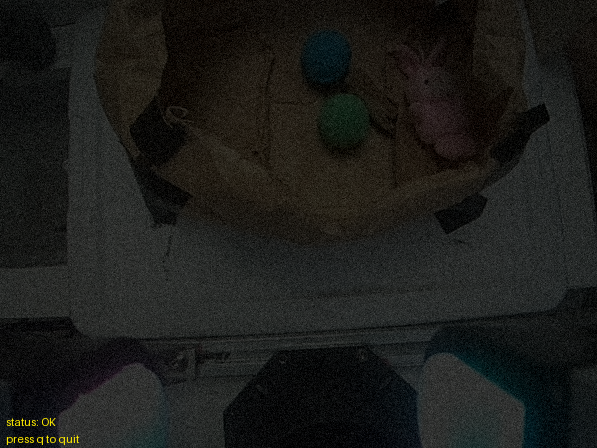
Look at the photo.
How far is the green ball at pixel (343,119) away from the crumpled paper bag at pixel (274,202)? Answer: Roughly 13.6 cm.
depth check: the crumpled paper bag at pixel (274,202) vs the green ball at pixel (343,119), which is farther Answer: The green ball.
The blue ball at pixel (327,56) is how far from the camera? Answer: Roughly 26.7 cm.
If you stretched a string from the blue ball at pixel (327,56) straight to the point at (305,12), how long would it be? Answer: Roughly 6.8 cm.
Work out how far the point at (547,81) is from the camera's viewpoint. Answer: Roughly 31.7 cm.
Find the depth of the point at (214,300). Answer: Roughly 28.1 cm.
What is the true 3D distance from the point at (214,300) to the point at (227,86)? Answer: Roughly 17.7 cm.
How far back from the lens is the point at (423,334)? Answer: Roughly 28.4 cm.
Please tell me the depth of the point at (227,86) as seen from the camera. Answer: Roughly 29.6 cm.
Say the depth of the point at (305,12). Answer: Roughly 30.3 cm.
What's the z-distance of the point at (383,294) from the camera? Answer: Roughly 28.6 cm.
